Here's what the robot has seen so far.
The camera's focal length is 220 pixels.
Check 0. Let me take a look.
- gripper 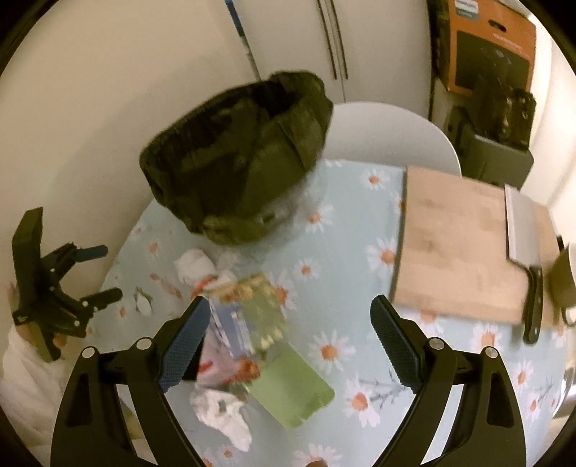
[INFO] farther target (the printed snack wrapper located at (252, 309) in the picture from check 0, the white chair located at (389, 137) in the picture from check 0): the white chair
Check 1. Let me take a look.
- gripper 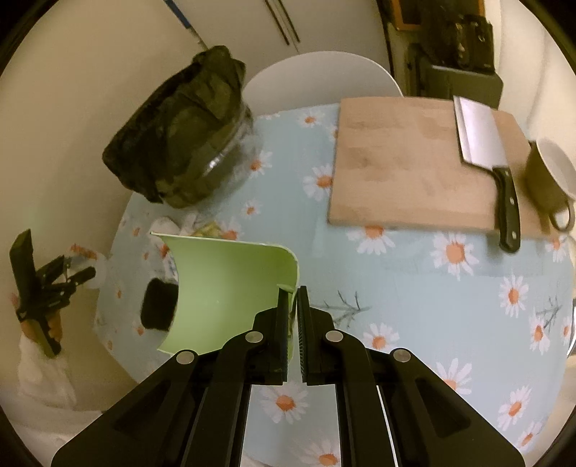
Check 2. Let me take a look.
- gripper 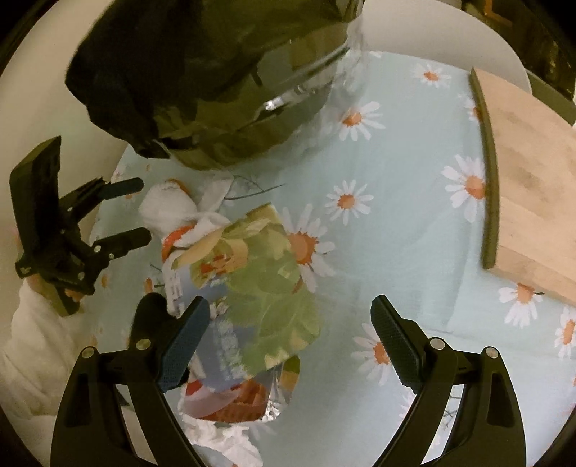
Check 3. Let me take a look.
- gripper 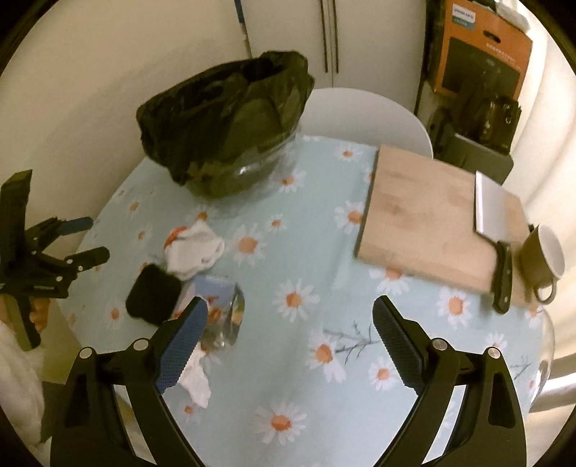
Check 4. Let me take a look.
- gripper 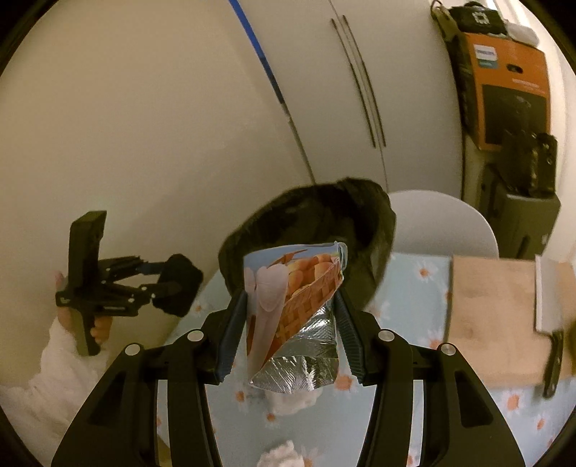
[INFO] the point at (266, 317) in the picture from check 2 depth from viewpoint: 116 millimetres
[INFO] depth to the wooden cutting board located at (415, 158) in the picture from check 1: 241 millimetres
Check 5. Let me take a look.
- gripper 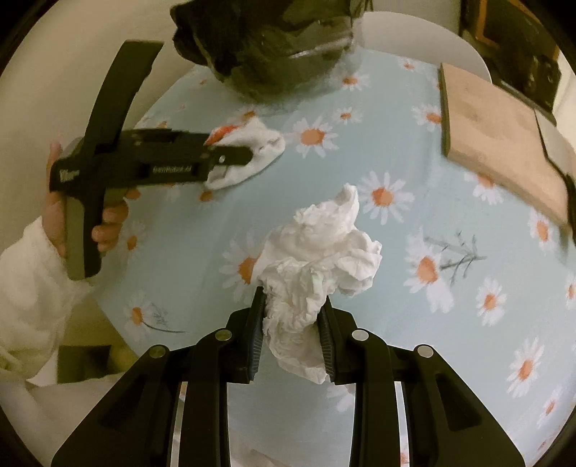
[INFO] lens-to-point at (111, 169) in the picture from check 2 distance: 367 millimetres
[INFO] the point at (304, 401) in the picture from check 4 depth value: 257 millimetres
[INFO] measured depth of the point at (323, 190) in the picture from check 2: 175 millimetres
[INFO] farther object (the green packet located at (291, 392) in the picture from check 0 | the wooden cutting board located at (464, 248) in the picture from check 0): the wooden cutting board
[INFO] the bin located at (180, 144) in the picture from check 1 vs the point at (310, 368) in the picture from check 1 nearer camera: the point at (310, 368) in the picture from check 1
